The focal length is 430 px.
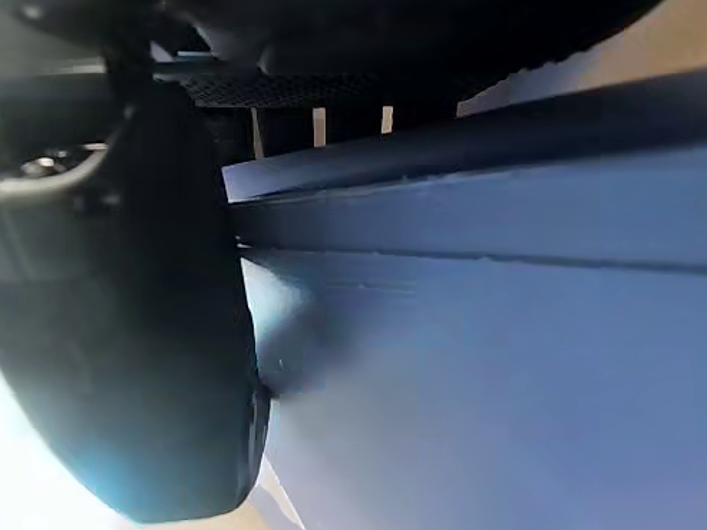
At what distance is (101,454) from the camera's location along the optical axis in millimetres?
68

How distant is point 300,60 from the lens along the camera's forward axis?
0.056 metres

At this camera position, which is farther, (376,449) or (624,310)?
(376,449)

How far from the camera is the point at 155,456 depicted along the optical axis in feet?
0.236

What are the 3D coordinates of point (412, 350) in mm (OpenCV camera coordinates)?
(8, 12, 64)

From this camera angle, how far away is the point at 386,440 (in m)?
0.094

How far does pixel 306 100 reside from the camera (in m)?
0.075

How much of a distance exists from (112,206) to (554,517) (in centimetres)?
7.4

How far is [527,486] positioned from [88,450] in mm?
66

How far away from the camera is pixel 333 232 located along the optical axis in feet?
0.208

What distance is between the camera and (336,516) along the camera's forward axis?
14.9 centimetres

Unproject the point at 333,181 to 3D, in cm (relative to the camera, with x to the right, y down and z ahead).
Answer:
(-0.3, -1.4, 6.9)

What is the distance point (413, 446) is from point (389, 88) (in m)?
0.065

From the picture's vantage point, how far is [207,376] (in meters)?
0.069

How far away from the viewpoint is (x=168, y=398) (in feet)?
0.216

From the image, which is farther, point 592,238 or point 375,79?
point 375,79

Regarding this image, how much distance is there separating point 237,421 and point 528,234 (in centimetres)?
6.2

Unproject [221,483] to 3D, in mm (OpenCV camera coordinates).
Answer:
(-26, 42, 85)

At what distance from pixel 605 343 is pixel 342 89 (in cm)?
5.1

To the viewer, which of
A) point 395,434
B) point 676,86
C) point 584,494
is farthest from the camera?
point 395,434

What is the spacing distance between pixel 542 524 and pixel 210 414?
5.6 cm

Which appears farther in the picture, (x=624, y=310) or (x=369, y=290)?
(x=369, y=290)

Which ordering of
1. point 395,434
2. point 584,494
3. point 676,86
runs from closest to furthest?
1. point 676,86
2. point 584,494
3. point 395,434
